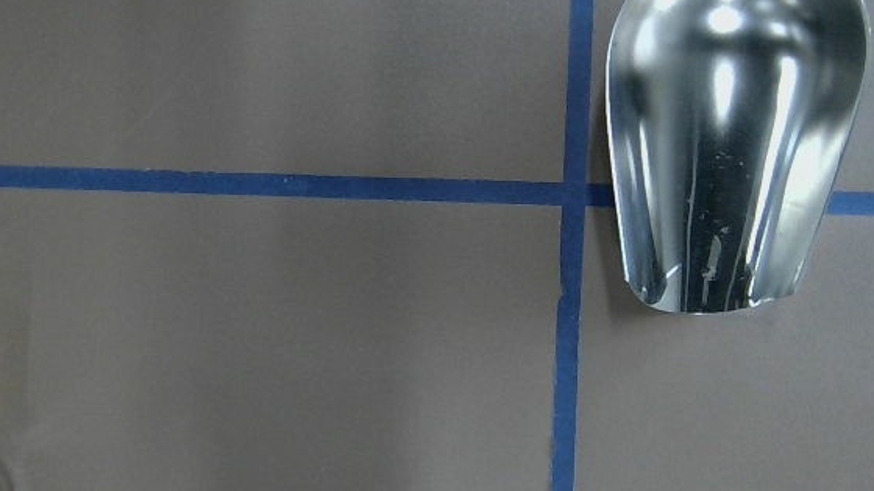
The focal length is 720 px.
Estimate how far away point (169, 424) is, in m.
0.320
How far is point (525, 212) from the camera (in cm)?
31.4
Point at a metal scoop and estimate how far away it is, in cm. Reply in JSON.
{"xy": [738, 47], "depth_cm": 27.8}
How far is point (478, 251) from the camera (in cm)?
31.5
